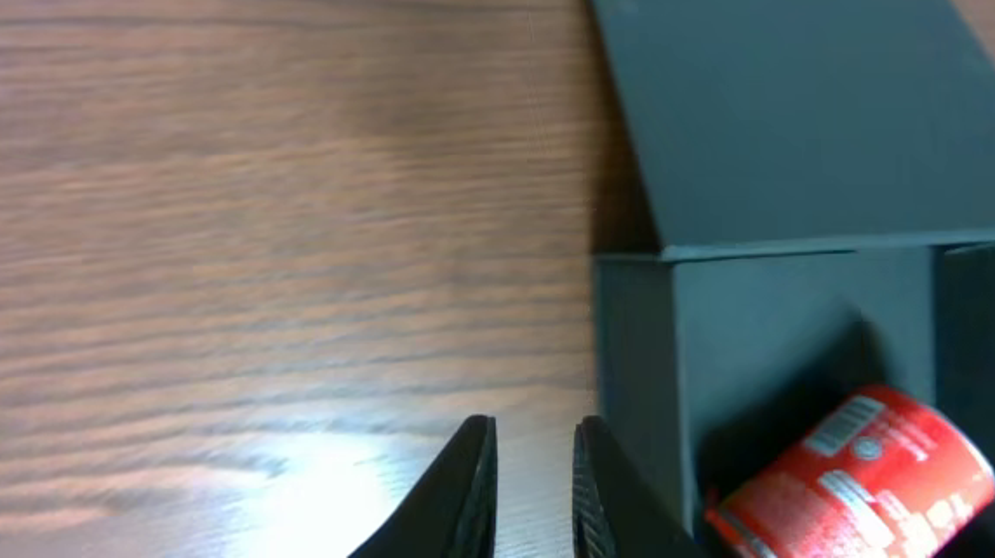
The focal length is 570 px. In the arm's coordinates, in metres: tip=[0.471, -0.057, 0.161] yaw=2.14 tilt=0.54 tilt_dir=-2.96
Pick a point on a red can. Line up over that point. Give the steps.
Red can: pixel (872, 491)
Going straight down, the gripper lands at: (446, 333)
Error right in the image ≈ 0.171 m
Error up in the image ≈ -0.062 m
Image right, in the arm's axes = (cos(yaw), sin(yaw)) = (cos(2.14), sin(2.14)) = (-0.539, 0.842)
Image up, in the arm's axes = (-sin(yaw), cos(yaw)) = (-0.842, -0.539)
Move = error right × image right + error up × image up = 0.171 × (-0.539, 0.842) + (-0.062) × (-0.842, -0.539) = (-0.040, 0.177) m
New position = tip + move = (0.471, -0.057) + (-0.040, 0.177) = (0.431, 0.120) m
Distance to move = √((-0.040)² + 0.177²) = 0.181 m
Lined up already (within 0.02 m)? 0.181 ≥ 0.02, so no
